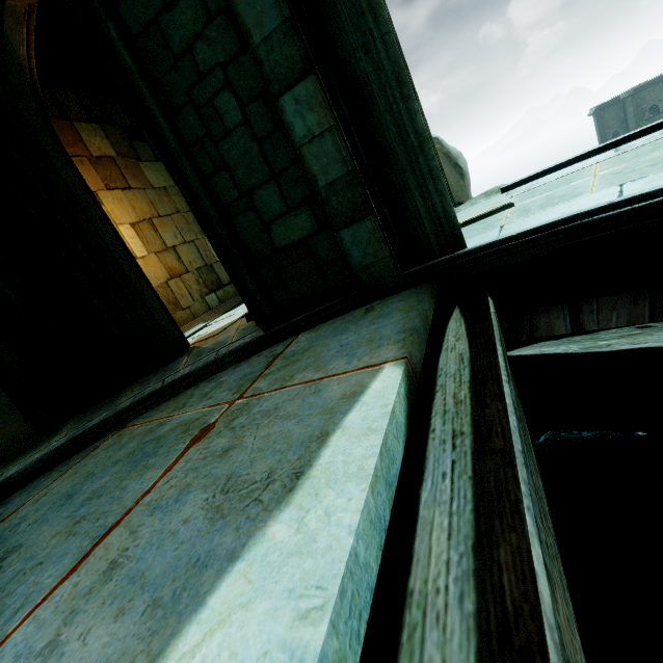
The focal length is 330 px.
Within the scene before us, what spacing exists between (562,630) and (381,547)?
19.3 inches

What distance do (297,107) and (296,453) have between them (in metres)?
2.76

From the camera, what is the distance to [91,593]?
1271 millimetres

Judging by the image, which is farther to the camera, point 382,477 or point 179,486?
point 179,486

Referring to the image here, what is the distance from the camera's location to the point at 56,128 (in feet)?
22.0

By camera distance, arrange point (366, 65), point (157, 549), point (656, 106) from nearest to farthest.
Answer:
point (157, 549), point (366, 65), point (656, 106)

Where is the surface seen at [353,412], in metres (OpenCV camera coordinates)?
(0.11, 0.39, 1.60)

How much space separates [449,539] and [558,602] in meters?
0.31

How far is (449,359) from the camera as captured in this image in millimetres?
1996

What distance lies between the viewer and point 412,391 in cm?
178

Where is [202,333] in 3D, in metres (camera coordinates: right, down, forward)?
(-2.79, 0.04, 7.16)

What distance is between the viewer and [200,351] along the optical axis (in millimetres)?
5011

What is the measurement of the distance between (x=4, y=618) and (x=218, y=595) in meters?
1.15

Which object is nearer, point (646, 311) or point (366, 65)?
point (646, 311)

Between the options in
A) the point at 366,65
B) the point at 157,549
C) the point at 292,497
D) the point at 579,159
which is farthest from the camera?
the point at 579,159

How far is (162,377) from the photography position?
4.45m

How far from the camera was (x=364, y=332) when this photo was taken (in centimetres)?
260

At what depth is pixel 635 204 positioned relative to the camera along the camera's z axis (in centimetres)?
220

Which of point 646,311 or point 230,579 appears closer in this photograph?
point 230,579

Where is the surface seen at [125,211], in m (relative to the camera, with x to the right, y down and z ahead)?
(-4.64, -2.69, 7.49)

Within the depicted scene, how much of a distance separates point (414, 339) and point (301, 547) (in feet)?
4.50

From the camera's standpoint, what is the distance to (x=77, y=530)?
1786 millimetres

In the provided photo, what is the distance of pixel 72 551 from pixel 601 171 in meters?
5.48
